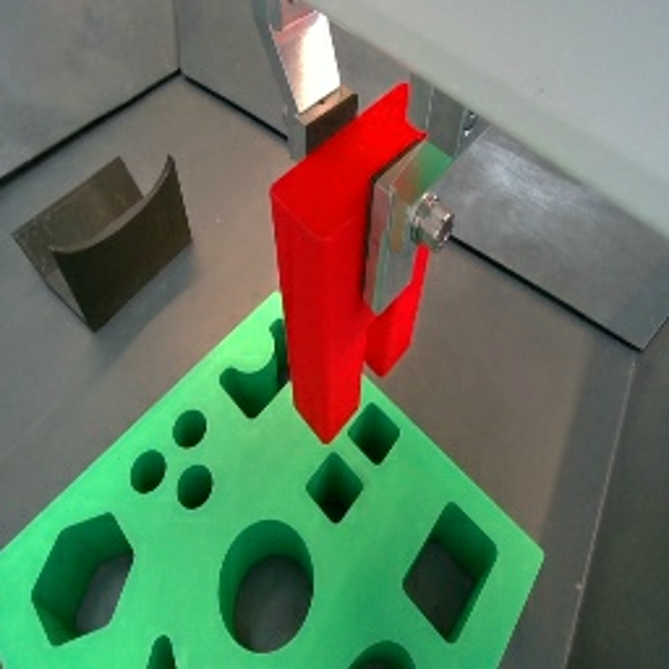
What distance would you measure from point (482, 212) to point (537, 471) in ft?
0.667

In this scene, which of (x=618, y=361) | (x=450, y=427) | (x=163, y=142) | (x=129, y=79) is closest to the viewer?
(x=450, y=427)

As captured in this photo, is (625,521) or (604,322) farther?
(604,322)

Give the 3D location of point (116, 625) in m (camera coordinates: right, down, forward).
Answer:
(-0.111, 0.115, 0.214)

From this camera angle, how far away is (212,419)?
0.897 ft

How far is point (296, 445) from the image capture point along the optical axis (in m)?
0.266

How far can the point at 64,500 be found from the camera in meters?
0.245

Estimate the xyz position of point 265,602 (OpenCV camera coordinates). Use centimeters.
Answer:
(-4.0, 13.0, 26.5)

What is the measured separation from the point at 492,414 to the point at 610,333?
0.469ft

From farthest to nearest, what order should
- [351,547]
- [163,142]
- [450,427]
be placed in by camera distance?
1. [163,142]
2. [450,427]
3. [351,547]

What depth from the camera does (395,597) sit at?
0.733 ft

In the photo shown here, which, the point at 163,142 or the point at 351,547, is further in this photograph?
the point at 163,142

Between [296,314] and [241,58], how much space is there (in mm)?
499

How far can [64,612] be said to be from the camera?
9.71 inches

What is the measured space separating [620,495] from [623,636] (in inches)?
3.32

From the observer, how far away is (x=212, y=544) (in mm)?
235

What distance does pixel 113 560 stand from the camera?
27.4 cm

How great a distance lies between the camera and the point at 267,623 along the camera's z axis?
10.20 inches

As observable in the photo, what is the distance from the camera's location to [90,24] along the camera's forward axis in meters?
0.523

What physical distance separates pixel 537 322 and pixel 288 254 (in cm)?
32.9

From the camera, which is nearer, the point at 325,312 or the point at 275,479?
the point at 325,312

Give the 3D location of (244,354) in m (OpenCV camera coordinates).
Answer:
(-0.060, 0.009, 0.299)

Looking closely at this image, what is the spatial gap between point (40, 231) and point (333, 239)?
0.397 meters
